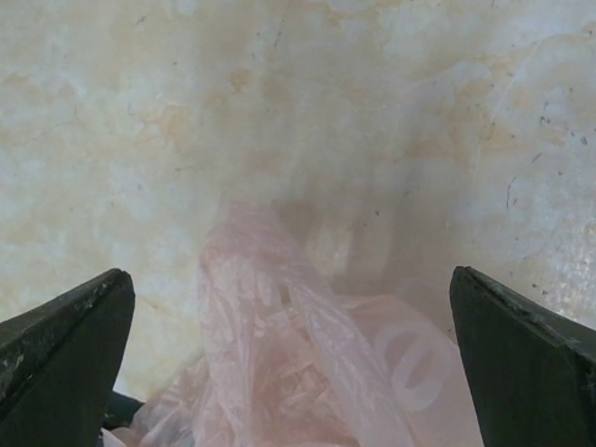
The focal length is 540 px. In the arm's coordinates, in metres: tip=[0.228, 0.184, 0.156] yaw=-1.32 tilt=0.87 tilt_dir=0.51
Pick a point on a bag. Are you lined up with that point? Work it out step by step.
Bag: at (312, 399)
Going straight down, the gripper lands at: (372, 232)
Gap right in the image ≈ -0.031 m
Gap up in the image ≈ -0.091 m
Image right, in the arm's axes = (cos(yaw), sin(yaw)) = (cos(-1.32), sin(-1.32)) = (0.248, -0.969)
Image up, in the arm's axes = (-sin(yaw), cos(yaw)) = (0.969, 0.248)
Move = gap right · image right + gap up · image up = -0.031 · (0.248, -0.969) + (-0.091) · (0.969, 0.248) = (-0.096, 0.007) m
Goal = tip + move = (0.228, 0.184) + (-0.096, 0.007) = (0.132, 0.191) m
Length of the move = √((-0.096)² + 0.007²) = 0.096 m
Lined up (within 0.02 m)? 0.096 ≥ 0.02, so no
